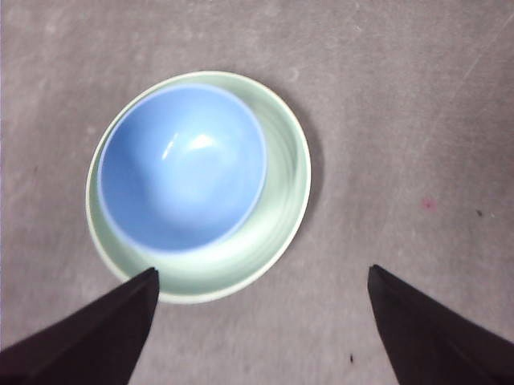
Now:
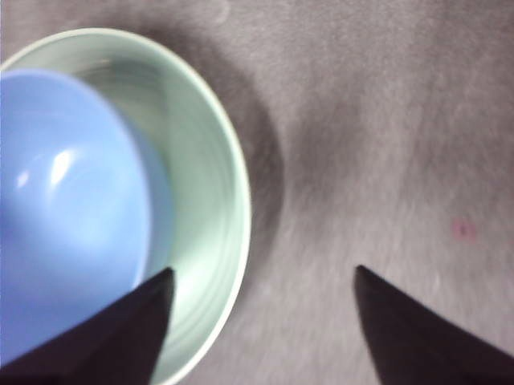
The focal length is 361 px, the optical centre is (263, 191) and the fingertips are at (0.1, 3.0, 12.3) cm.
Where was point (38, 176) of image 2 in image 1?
[174, 148]
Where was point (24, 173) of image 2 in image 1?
[170, 143]
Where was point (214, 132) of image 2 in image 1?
[284, 137]
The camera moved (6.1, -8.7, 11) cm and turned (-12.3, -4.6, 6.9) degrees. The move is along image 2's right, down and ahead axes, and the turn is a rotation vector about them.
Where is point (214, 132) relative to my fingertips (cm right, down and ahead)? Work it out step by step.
Match in image 1: (284, 137)
Lens distortion: small
With the camera's turn undone = (284, 137) rotated by (12.3, 4.6, -6.9) degrees = (303, 49)
Parallax in x = 303 - 214 = 89 px
Pixels from centre = 303 - 263 = 40 px
Depth = (focal length * move right - pixels from centre * move ahead) / parallax = (361 * 6.1 - 40 * 11) / 89 = (2202.1 - 440) / 89 = 1762.1 / 89 = 19.8 cm
Right of the camera = (x - centre x) * depth / focal length = (214 - 263) * 19.8 / 361 = -2.7 cm
Down from the camera = (y - centre y) * depth / focal length = (132 - 191) * 19.8 / 361 = -3.2 cm
Offset = (right, down, depth) - fingertips = (-2.7, -3.2, 19.8) - (0.1, 3.0, 12.3) = (-2.8, -6.2, 7.5) cm
If I closed now, would that point be between the fingertips? no
